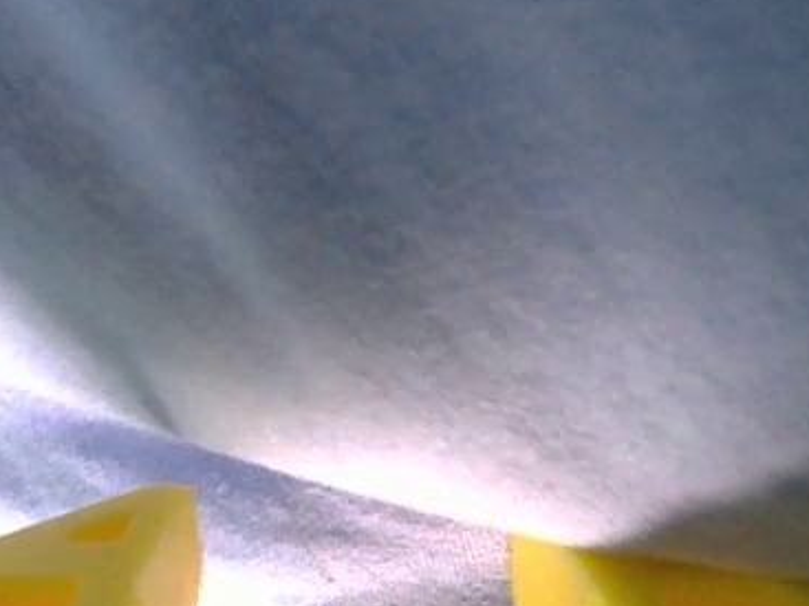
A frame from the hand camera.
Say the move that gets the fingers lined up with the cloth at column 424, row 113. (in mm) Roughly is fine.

4 mm to the right, 51 mm up

